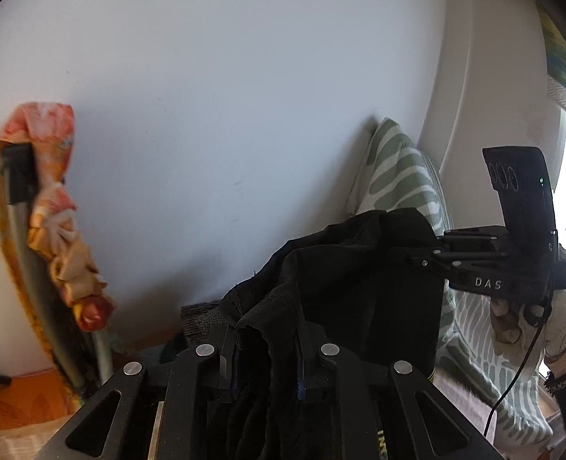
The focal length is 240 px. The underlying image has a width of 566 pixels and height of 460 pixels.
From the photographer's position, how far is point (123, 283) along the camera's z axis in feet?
0.844

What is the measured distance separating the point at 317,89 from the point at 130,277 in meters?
0.394

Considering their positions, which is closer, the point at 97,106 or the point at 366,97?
the point at 97,106

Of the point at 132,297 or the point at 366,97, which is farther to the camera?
the point at 366,97

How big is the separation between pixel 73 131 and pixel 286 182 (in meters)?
0.327

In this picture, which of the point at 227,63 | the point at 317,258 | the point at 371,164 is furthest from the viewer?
the point at 371,164

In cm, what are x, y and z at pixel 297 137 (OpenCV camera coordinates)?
(2.5, -15.1, 37.2)

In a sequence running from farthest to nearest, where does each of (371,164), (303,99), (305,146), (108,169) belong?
(371,164), (305,146), (303,99), (108,169)

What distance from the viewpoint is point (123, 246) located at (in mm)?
239

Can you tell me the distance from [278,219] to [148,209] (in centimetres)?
24.4

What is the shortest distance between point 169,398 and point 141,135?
234 mm

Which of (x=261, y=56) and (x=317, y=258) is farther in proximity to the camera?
(x=261, y=56)

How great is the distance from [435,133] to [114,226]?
0.989m

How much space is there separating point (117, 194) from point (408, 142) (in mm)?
555

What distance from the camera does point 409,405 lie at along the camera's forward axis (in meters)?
0.045

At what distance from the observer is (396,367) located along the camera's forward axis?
2.44 inches

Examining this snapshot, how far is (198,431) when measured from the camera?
40 millimetres

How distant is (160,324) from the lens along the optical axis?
1.095ft

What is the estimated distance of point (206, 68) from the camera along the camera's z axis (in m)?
0.208

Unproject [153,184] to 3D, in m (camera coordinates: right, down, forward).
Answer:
(-0.142, -0.052, 0.237)

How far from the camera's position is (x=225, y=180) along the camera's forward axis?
1.018 feet

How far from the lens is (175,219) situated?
0.920ft

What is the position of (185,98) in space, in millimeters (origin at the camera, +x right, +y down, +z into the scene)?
(-100, -141, 212)
